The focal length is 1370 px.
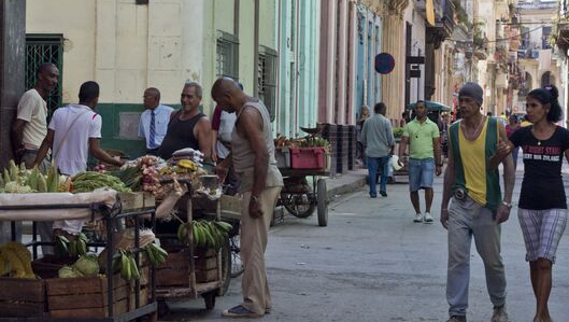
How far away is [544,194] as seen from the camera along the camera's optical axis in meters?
9.50

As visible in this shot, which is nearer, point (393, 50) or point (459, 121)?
point (459, 121)

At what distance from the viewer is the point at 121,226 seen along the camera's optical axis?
907 centimetres

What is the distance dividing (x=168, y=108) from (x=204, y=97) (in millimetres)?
3145

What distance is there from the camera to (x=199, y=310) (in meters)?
10.5

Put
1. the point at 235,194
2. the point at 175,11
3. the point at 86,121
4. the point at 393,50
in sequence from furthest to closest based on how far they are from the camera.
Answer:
the point at 393,50 > the point at 175,11 > the point at 235,194 > the point at 86,121

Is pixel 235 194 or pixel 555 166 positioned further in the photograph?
pixel 235 194

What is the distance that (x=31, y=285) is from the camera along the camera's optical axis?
8.37m

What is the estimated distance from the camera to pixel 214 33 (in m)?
19.7

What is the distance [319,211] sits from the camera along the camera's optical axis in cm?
1836

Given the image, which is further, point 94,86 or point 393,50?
point 393,50

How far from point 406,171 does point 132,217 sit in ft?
77.2

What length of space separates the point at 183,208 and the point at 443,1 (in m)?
47.0

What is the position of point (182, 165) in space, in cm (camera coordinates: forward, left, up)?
(1014, 76, -3)

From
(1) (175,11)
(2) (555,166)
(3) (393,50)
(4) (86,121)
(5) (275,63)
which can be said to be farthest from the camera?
(3) (393,50)

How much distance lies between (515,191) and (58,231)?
22154 mm

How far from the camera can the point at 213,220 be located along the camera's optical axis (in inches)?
417

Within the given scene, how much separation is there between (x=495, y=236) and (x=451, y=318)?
0.66m

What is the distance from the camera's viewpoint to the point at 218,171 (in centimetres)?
1119

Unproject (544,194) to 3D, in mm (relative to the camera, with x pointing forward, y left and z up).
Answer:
(9503, -1809, -232)

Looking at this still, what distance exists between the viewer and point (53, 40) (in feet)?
60.9

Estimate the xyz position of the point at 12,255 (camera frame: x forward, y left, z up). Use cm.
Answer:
(858, 171, -59)

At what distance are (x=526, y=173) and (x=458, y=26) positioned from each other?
59.8m
